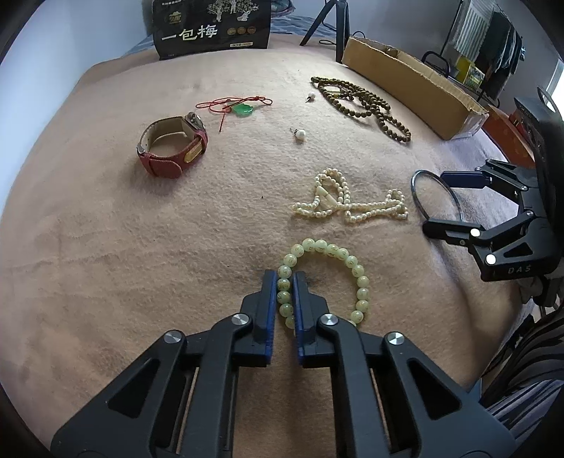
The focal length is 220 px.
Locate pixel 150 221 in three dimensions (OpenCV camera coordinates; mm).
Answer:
(-90, -1, 128)

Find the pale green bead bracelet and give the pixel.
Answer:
[326,281]

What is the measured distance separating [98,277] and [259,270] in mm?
111

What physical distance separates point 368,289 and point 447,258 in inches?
3.30

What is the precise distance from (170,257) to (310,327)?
92 millimetres

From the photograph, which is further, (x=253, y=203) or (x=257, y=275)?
(x=253, y=203)

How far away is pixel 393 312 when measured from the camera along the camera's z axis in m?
0.116

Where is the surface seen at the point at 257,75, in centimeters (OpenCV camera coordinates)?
(-3.5, -20.4, 24.9)

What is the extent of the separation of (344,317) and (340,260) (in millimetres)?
36

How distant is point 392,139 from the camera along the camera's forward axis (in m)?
0.203

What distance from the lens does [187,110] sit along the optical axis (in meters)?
0.193

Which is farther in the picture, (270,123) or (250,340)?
(270,123)

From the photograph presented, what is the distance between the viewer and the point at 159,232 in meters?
0.126

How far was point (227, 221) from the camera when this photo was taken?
0.446 feet

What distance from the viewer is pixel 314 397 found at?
0.089 meters

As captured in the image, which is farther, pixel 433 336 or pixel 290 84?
pixel 290 84

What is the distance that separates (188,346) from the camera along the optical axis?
0.210 ft

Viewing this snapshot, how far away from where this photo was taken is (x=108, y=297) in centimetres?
9.9
